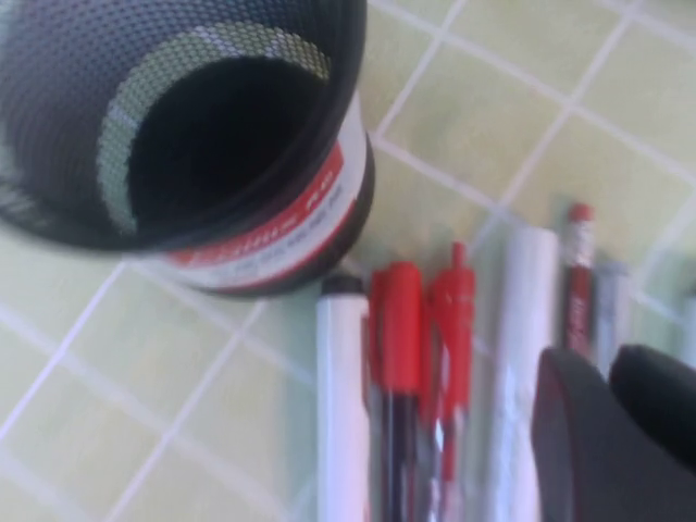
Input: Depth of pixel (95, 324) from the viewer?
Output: 22.5 cm
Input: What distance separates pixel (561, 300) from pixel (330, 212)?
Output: 8.6 cm
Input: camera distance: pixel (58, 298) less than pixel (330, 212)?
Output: nope
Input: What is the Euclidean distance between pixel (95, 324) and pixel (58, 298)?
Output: 1.6 cm
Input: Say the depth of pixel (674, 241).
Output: 21.1 cm
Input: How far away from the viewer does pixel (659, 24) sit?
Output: 22.1 cm
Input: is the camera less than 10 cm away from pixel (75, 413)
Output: nope
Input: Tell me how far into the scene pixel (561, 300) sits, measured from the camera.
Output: 20.9 cm
